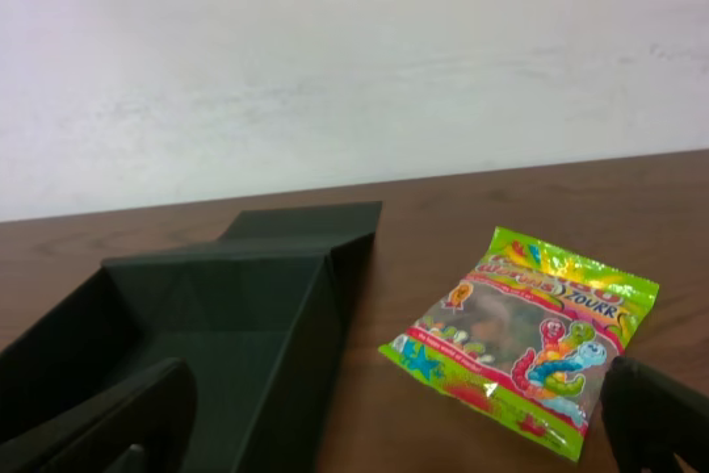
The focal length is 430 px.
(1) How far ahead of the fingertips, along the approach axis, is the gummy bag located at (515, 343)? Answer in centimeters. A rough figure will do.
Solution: approx. 16cm
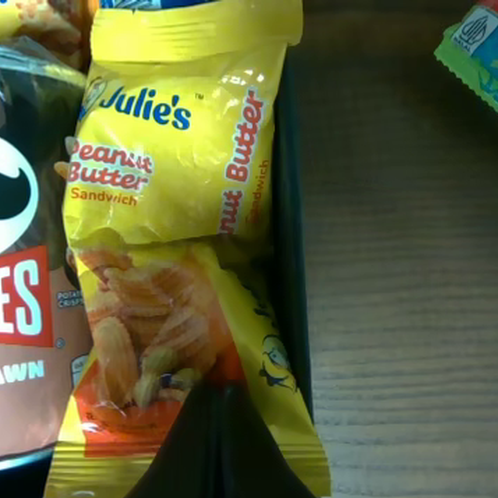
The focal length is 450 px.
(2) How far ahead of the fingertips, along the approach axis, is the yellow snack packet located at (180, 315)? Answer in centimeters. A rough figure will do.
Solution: approx. 1cm
